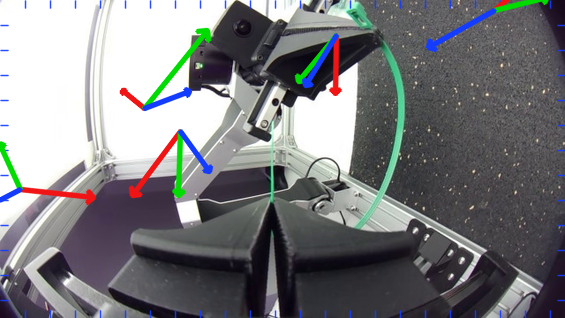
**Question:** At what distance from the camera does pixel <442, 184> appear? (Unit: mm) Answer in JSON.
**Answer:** {"answer_mm": 258}

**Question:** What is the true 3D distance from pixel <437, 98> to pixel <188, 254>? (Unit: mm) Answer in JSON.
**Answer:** {"answer_mm": 390}

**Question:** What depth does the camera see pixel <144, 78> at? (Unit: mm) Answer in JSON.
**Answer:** {"answer_mm": 571}

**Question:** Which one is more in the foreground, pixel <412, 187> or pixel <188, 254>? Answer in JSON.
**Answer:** {"answer": "pixel <188, 254>"}

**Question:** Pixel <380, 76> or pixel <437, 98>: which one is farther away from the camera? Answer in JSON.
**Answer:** {"answer": "pixel <380, 76>"}

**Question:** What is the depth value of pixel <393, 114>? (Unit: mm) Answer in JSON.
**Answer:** {"answer_mm": 354}

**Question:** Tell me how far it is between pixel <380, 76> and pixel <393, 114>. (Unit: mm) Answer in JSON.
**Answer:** {"answer_mm": 90}

